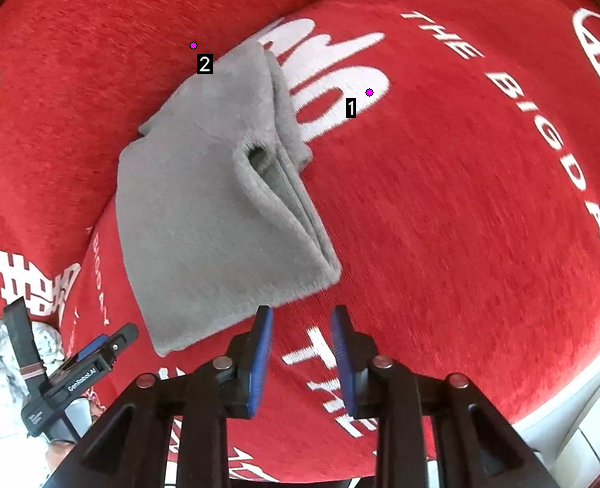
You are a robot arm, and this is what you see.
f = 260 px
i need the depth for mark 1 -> Its depth is about 7.3 inches.
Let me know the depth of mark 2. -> Roughly 9.0 inches.
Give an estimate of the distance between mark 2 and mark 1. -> That's roughly 8.8 inches.
